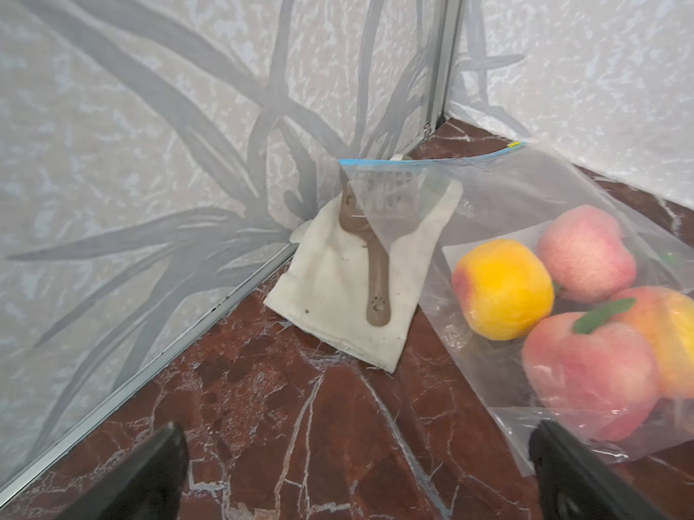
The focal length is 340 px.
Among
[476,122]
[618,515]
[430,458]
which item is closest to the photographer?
[618,515]

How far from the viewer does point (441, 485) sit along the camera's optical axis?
9.29 inches

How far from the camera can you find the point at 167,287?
331 millimetres

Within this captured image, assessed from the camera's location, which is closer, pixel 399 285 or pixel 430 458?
pixel 430 458

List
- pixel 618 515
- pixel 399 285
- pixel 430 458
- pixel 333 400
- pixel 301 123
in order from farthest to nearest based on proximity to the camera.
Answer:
pixel 301 123
pixel 399 285
pixel 333 400
pixel 430 458
pixel 618 515

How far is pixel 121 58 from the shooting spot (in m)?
0.22

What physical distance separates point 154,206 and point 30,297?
9.8 cm

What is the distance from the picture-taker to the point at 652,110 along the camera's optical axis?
37.9 centimetres

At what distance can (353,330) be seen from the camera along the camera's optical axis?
301 mm

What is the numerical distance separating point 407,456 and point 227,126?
28.5 centimetres

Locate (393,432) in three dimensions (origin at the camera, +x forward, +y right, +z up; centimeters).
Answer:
(25.7, 3.4, -11.8)

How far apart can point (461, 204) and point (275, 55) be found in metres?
0.24

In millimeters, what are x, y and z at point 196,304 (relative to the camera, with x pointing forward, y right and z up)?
(366, -155, -42)

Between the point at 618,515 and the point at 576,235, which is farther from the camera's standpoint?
the point at 576,235

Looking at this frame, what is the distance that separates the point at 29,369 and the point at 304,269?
0.715 feet

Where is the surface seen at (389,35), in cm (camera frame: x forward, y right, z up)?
(40.0, 5.1, 25.2)

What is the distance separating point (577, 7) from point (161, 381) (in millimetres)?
548

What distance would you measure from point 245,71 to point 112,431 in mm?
283

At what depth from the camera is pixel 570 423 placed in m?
0.21

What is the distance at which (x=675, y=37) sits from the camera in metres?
0.33

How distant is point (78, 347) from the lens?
293mm

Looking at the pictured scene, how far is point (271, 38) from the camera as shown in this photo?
0.29 m
